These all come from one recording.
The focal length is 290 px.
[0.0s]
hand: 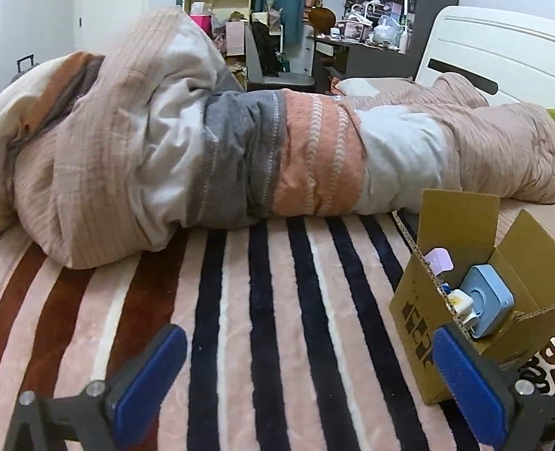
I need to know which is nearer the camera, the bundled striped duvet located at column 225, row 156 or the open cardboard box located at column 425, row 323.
open cardboard box
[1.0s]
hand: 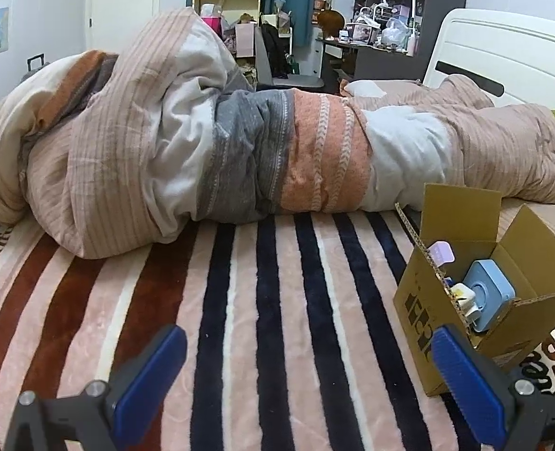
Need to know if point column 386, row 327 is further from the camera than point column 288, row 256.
No.
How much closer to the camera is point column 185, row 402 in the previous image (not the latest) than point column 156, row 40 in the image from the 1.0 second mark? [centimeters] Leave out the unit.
8.8
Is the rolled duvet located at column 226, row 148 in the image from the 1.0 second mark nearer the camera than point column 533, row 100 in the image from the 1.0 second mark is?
Yes.
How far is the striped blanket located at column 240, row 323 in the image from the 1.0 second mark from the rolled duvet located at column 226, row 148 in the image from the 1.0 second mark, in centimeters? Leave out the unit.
22.6
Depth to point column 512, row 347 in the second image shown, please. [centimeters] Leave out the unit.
19.8
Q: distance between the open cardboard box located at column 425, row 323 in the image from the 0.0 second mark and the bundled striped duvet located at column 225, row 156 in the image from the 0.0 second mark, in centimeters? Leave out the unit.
31.7
